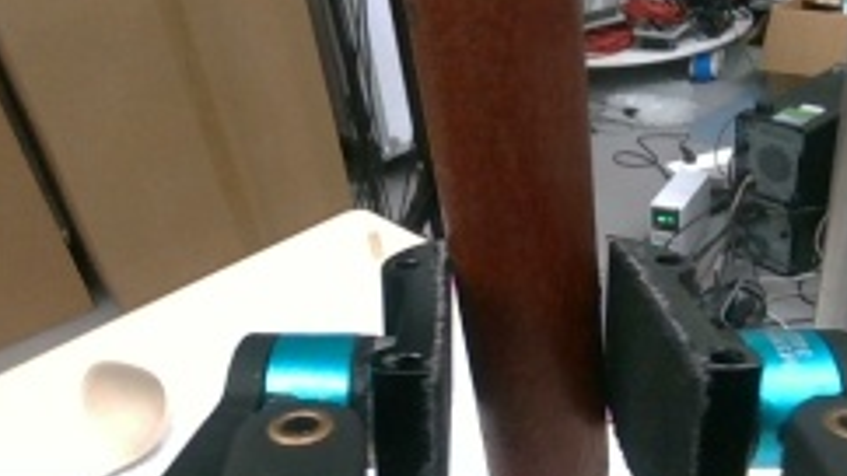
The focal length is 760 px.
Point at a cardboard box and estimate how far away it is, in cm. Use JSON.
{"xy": [145, 15], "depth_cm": 181.7}
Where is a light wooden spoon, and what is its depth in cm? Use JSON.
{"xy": [120, 435], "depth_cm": 56.2}
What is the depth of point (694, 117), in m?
2.61
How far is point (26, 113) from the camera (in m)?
1.76
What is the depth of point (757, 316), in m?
1.62
